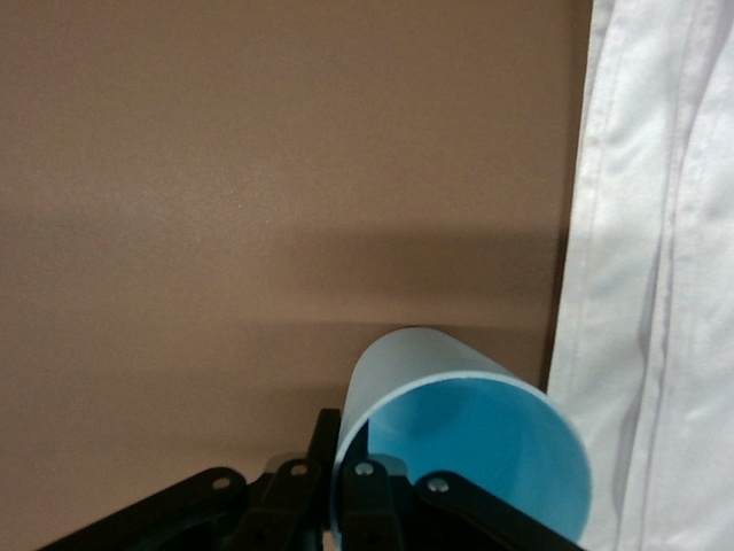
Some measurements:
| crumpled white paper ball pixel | no crumpled white paper ball in view |
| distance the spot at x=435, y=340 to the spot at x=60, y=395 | 17.3 cm |
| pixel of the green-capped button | not in view |
